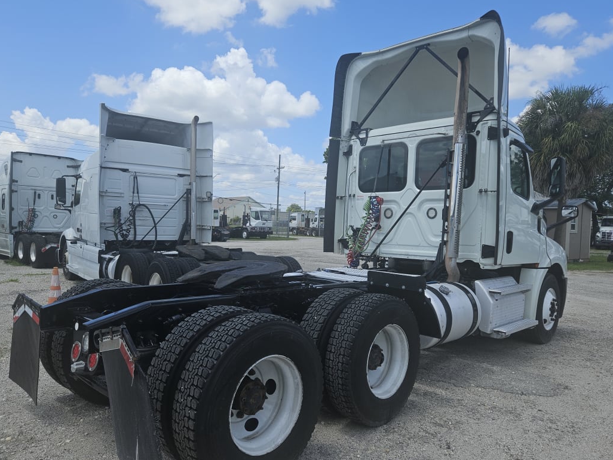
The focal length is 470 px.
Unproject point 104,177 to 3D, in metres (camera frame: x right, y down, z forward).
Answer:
(-3.79, -0.99, 8.83)

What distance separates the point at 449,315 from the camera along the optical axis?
4.54m

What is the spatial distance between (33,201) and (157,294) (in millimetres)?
13275

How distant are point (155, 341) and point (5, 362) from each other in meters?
2.65

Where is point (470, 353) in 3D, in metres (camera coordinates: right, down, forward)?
(2.04, 1.54, 5.77)

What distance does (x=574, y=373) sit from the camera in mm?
4982

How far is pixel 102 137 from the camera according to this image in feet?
28.6

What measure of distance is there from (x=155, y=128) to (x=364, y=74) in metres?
4.94

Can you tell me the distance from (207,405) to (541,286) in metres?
5.17

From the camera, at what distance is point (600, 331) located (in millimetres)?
7065

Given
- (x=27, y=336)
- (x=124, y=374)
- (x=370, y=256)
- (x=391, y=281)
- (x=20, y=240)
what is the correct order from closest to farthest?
(x=124, y=374)
(x=27, y=336)
(x=391, y=281)
(x=370, y=256)
(x=20, y=240)

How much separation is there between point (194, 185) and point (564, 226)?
16571 mm

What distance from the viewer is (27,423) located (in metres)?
3.40

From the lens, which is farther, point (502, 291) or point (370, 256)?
point (370, 256)

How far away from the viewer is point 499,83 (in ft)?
16.6

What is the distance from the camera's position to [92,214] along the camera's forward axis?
30.2ft

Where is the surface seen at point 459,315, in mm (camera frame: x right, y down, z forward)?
(1544, 865, 4686)

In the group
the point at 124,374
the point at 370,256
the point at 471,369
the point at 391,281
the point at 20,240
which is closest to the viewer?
the point at 124,374

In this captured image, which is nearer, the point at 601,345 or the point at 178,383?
the point at 178,383

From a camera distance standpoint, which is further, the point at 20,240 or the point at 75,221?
the point at 20,240

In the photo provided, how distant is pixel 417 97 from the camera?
263 inches

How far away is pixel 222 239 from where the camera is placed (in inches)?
1220

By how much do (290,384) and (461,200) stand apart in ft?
10.6
